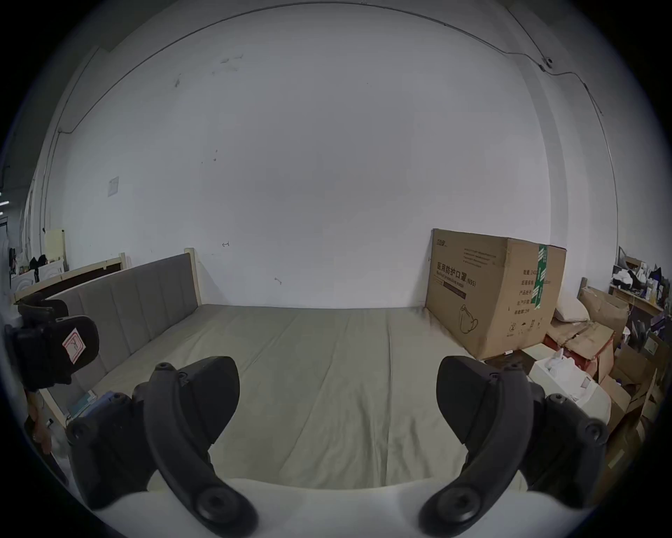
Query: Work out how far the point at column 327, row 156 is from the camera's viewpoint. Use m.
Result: 0.997 m
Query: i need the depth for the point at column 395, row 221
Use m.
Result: 1.084 m
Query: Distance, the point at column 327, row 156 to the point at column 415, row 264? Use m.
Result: 0.817 m
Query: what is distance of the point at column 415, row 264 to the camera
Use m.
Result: 1.143 m
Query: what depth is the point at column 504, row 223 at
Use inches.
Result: 42.3 in
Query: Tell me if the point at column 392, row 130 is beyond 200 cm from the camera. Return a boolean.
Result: false
